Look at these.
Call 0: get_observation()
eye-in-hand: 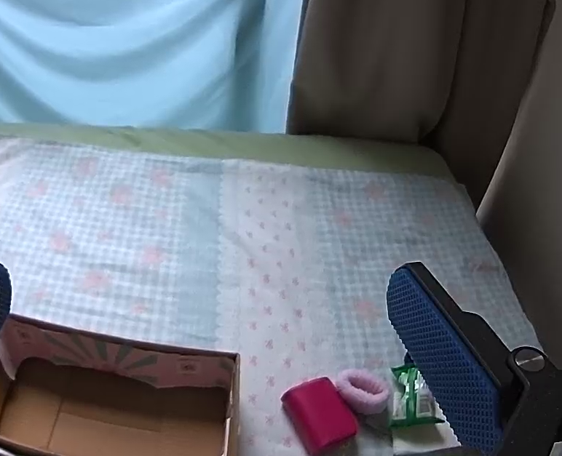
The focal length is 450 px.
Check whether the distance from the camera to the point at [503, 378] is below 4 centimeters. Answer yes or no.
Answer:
No.
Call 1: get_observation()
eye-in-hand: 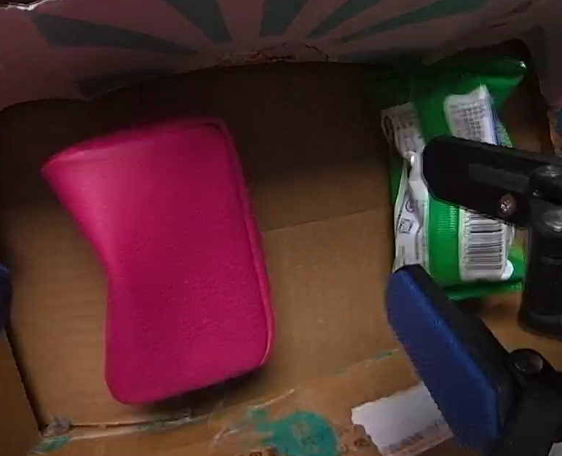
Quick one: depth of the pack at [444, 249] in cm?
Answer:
Approximately 19 centimeters.
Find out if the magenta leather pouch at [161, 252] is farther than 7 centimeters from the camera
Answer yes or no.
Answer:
Yes.
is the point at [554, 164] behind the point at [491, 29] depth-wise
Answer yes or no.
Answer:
No.
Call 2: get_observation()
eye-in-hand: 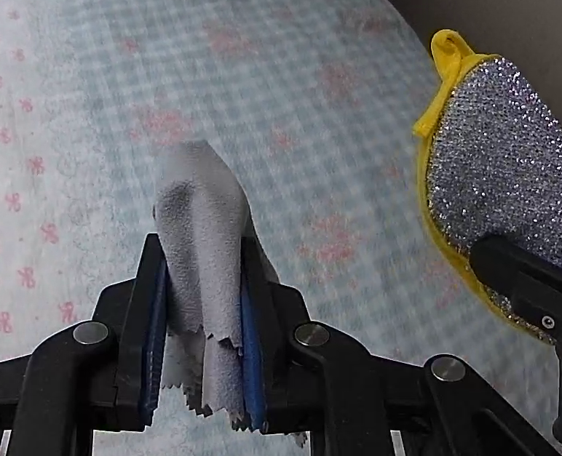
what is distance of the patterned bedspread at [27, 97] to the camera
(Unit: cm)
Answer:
Approximately 33 centimeters.
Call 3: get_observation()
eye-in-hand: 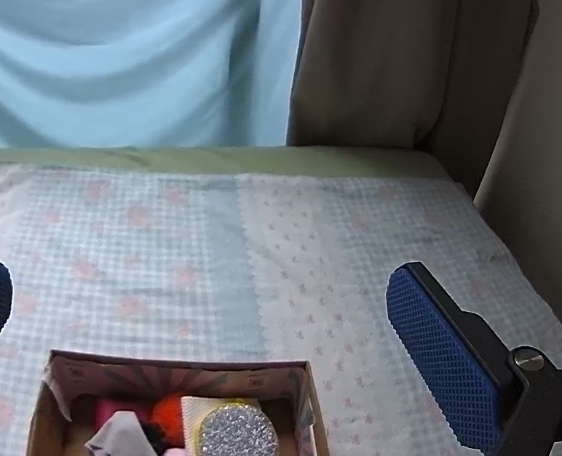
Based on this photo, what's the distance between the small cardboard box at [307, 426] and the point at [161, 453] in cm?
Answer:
Approximately 17 centimeters.
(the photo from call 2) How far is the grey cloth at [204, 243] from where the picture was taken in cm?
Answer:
Approximately 10 centimeters.
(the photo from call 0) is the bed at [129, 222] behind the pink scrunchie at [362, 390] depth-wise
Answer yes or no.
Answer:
Yes.
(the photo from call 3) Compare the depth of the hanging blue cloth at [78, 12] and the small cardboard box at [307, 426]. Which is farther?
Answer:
The hanging blue cloth.
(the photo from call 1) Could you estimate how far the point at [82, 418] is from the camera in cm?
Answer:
Approximately 18 centimeters.
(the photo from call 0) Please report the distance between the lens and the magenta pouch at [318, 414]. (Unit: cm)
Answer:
Approximately 55 centimeters.
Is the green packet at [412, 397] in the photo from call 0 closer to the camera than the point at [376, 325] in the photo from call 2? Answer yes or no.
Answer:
No.
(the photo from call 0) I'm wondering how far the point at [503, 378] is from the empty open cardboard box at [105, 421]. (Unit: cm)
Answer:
Approximately 57 centimeters.
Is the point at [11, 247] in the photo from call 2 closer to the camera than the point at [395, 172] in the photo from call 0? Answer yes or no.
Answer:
Yes.
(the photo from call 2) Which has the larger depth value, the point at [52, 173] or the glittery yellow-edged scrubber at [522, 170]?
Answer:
The point at [52, 173].
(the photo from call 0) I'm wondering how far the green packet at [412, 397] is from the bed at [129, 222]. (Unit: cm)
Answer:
Approximately 56 centimeters.
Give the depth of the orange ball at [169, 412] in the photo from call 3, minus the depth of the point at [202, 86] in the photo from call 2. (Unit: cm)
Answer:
12 centimeters.
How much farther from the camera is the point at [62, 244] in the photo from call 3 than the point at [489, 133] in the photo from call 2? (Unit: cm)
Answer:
59 centimeters.
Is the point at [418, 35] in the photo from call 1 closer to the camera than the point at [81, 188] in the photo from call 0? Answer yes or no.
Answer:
Yes.
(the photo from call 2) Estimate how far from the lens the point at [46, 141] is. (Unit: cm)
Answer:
Approximately 32 centimeters.
